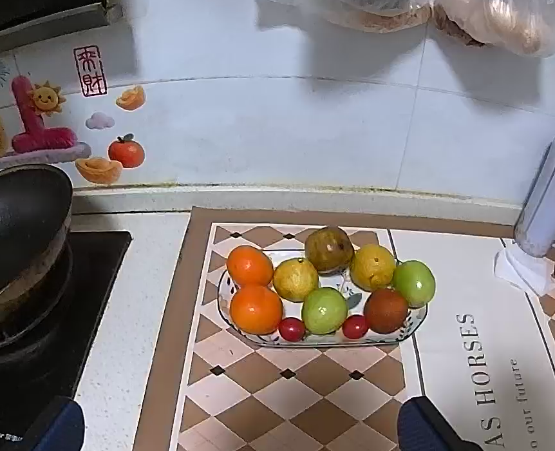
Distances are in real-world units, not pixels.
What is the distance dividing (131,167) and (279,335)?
0.369 meters

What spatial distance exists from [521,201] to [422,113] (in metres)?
0.283

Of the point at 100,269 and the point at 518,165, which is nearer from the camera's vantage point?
the point at 100,269

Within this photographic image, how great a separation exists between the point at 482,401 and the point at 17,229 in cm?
68.8

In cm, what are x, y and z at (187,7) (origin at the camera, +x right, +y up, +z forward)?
(-10.7, 28.8, 44.8)

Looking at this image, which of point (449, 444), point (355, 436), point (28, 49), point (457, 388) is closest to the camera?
point (449, 444)

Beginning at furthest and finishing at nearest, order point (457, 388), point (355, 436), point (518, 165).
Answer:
point (518, 165)
point (457, 388)
point (355, 436)

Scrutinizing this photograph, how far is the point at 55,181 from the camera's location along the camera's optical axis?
483mm

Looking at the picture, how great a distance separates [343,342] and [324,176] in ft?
0.913

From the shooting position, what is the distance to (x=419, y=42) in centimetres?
47.4

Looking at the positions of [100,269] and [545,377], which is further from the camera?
[100,269]

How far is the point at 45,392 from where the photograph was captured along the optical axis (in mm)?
385

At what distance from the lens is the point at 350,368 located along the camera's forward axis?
0.440 metres

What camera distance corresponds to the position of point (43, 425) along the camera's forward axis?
0.259 ft

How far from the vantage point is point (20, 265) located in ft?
1.560

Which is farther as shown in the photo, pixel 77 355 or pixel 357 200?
pixel 357 200

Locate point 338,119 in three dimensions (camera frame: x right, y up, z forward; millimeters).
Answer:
(90, 157, 562)

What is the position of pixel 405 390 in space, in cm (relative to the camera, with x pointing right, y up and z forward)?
(15.5, -18.7, 41.7)

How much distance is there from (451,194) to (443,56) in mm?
250

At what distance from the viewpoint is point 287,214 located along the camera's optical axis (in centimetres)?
65.1

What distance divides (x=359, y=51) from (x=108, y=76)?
350 millimetres

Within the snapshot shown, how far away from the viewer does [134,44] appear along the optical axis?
47.7 cm

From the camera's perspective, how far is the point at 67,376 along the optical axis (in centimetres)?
40.6
